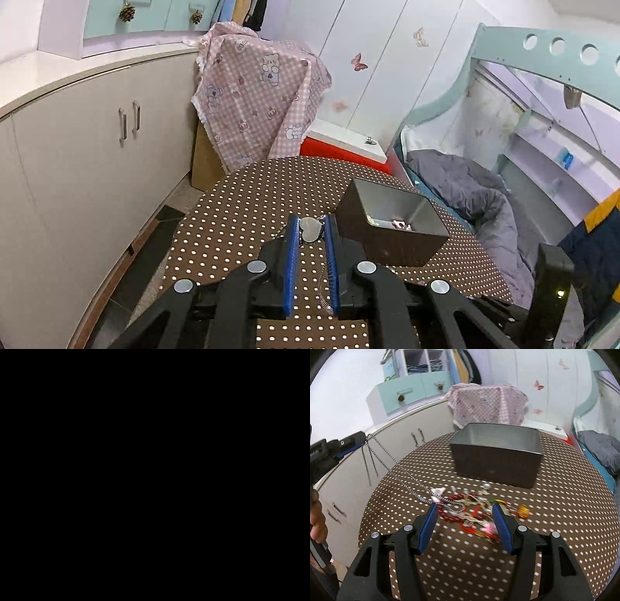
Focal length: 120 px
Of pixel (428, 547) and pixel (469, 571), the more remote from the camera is pixel (428, 547).
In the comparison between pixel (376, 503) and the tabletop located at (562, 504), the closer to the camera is the tabletop located at (562, 504).
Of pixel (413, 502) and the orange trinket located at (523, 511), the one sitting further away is pixel (413, 502).
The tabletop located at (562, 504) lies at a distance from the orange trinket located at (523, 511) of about 0.075 metres.
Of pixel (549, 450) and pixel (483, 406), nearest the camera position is pixel (549, 450).
